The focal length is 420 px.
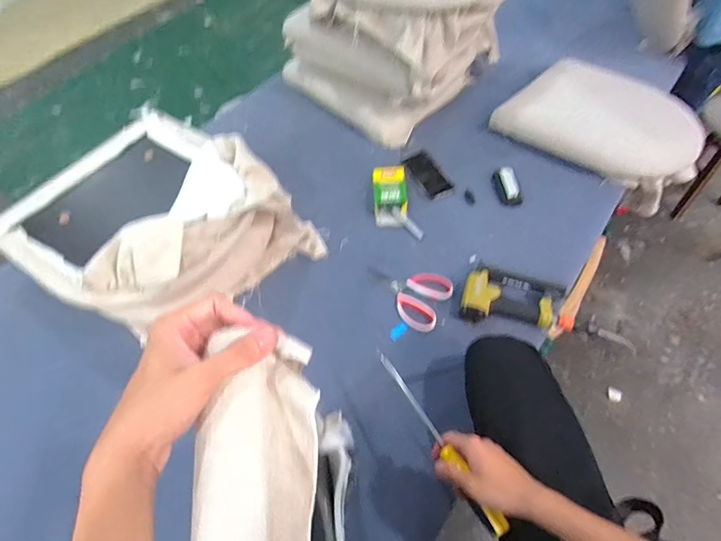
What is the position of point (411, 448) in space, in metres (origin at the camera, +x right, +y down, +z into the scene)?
(0.086, 0.300, 0.706)

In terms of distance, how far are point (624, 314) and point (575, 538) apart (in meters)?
1.41

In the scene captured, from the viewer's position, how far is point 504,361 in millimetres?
624

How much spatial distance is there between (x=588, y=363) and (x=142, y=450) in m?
1.60

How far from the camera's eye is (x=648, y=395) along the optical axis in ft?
4.73

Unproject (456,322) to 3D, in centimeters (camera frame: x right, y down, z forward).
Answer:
(19.2, 10.3, 83.2)

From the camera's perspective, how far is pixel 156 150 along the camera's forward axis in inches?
38.49

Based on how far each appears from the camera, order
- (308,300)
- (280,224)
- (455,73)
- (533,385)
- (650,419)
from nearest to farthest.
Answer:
(533,385)
(308,300)
(280,224)
(455,73)
(650,419)

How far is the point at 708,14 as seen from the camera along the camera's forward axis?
1.33 meters

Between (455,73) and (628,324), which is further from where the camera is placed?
(628,324)

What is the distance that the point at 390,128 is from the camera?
3.713 ft

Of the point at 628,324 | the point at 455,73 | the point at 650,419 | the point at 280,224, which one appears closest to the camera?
the point at 280,224

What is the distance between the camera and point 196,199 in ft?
2.71

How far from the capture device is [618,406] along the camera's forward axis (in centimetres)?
143.5

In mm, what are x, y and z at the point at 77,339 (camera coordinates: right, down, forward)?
(-560, 137, 829)

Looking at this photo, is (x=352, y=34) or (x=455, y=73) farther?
(x=455, y=73)

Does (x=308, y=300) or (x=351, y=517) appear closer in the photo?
(x=351, y=517)

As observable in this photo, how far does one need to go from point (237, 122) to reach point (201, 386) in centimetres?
111.9

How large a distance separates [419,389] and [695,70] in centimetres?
167.9

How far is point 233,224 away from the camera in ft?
2.61

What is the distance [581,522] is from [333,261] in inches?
25.25

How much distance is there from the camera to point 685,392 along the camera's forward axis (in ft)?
4.67

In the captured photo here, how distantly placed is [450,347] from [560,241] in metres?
0.43
